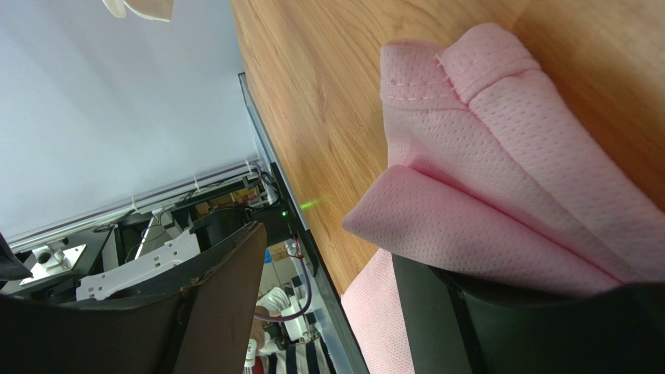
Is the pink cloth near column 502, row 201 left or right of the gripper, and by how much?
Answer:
The arm's lateral step to align the jaws with the pink cloth near column 502, row 201 is 4.2 centimeters right.
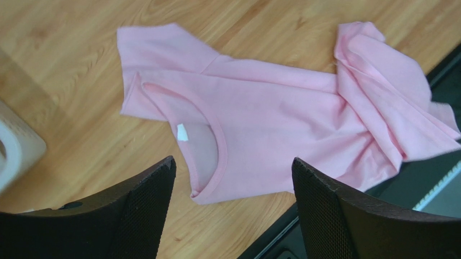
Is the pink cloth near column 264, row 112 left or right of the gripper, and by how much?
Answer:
The arm's lateral step to align the jaws with the pink cloth is 4.8 centimeters right.
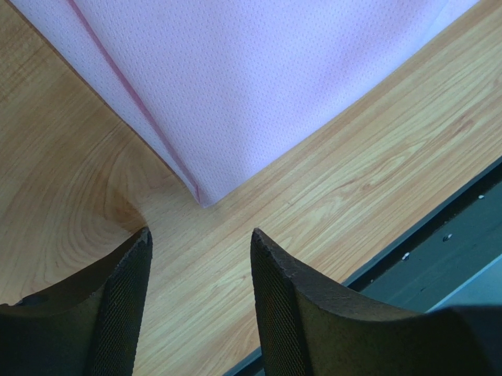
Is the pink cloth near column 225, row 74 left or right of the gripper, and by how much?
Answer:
The arm's lateral step to align the jaws with the pink cloth is 0.9 centimeters right.
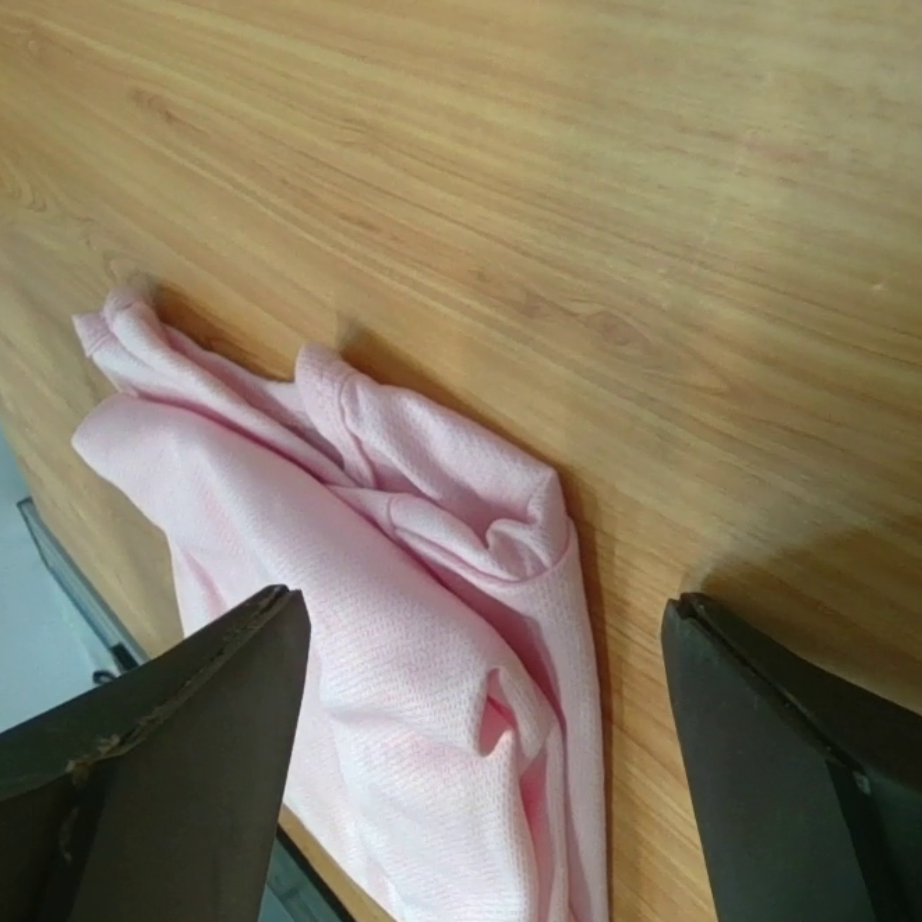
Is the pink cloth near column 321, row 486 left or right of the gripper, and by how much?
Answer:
The arm's lateral step to align the jaws with the pink cloth is 3.8 centimeters left.
